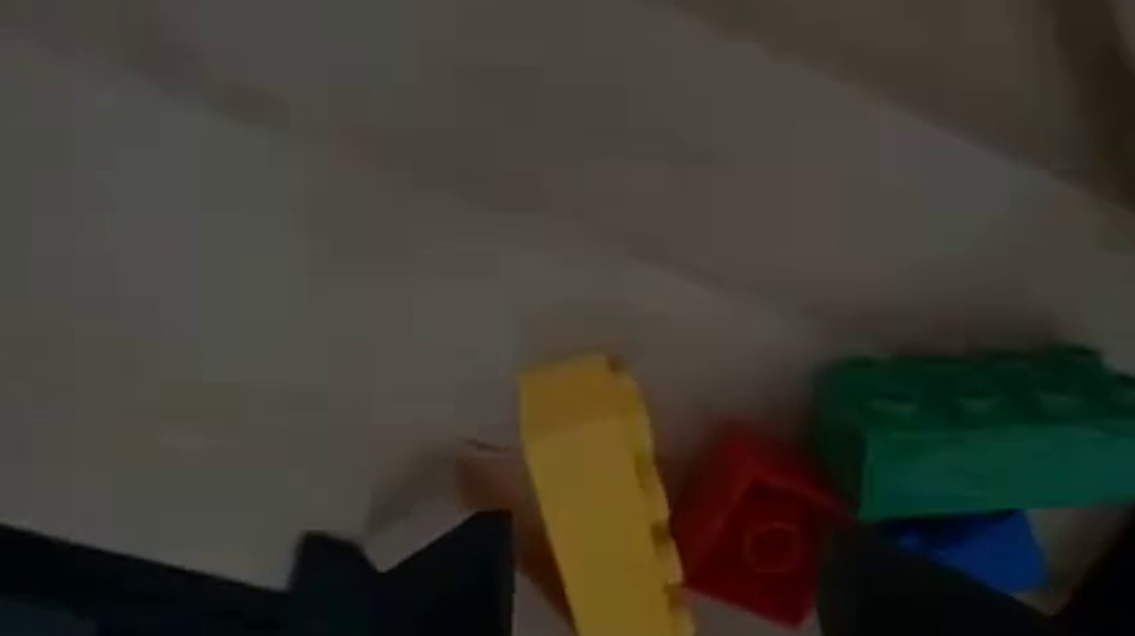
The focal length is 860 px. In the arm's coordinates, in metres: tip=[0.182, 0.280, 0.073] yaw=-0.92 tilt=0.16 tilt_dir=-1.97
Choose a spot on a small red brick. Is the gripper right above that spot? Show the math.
Small red brick: at (757, 523)
Spot straight below the gripper: (612, 306)
Error right in the picture ≈ 0.029 m
Error up in the picture ≈ -0.040 m
Picture right, in the arm's axes = (cos(yaw), sin(yaw)) = (cos(-0.92), sin(-0.92)) = (0.606, -0.796)
Picture up, in the arm's axes = (-sin(yaw), cos(yaw)) = (0.796, 0.606)
Move = error right × picture right + error up × picture up = 0.029 × (0.606, -0.796) + (-0.040) × (0.796, 0.606) = (-0.014, -0.047) m
New position = tip + move = (0.182, 0.280) + (-0.014, -0.047) = (0.168, 0.233) m
Length of the move = √((-0.014)² + (-0.047)²) = 0.049 m
Lined up (within 0.02 m)? 0.049 ≥ 0.02, so no
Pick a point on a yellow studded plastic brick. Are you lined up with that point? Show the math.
Yellow studded plastic brick: at (608, 523)
Spot straight below the gripper: (612, 306)
Error right in the picture ≈ -0.003 m
Error up in the picture ≈ -0.029 m
Picture right, in the arm's axes = (cos(yaw), sin(yaw)) = (cos(-0.92), sin(-0.92)) = (0.606, -0.796)
Picture up, in the arm's axes = (-sin(yaw), cos(yaw)) = (0.796, 0.606)
Move = error right × picture right + error up × picture up = -0.003 × (0.606, -0.796) + (-0.029) × (0.796, 0.606) = (-0.025, -0.015) m
New position = tip + move = (0.182, 0.280) + (-0.025, -0.015) = (0.157, 0.265) m
Length of the move = √((-0.025)² + (-0.015)²) = 0.029 m
Lined up (within 0.02 m)? 0.029 ≥ 0.02, so no
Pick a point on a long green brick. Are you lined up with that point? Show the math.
Long green brick: at (995, 433)
Spot straight below the gripper: (612, 306)
Error right in the picture ≈ 0.070 m
Error up in the picture ≈ -0.015 m
Picture right, in the arm's axes = (cos(yaw), sin(yaw)) = (cos(-0.92), sin(-0.92)) = (0.606, -0.796)
Picture up, in the arm's axes = (-sin(yaw), cos(yaw)) = (0.796, 0.606)
Move = error right × picture right + error up × picture up = 0.070 × (0.606, -0.796) + (-0.015) × (0.796, 0.606) = (0.030, -0.065) m
New position = tip + move = (0.182, 0.280) + (0.030, -0.065) = (0.212, 0.215) m
Length of the move = √(0.030² + (-0.065)²) = 0.072 m
Lined up (within 0.02 m)? 0.072 ≥ 0.02, so no
